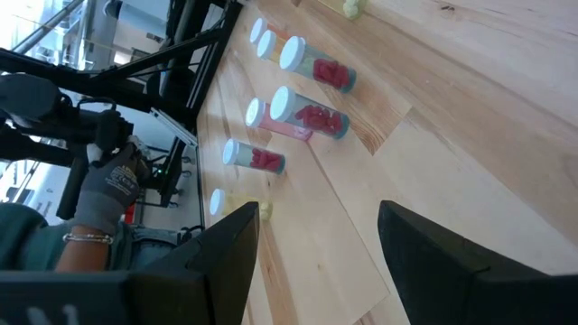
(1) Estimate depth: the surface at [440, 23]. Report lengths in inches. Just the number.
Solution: 7.4
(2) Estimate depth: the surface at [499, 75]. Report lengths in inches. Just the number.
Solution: 5.9
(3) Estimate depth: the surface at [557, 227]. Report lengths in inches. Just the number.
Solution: 4.6
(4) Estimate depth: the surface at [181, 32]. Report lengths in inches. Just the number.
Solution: 41.5
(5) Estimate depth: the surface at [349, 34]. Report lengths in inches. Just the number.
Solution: 10.6
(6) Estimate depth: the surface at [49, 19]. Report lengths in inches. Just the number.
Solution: 136.0
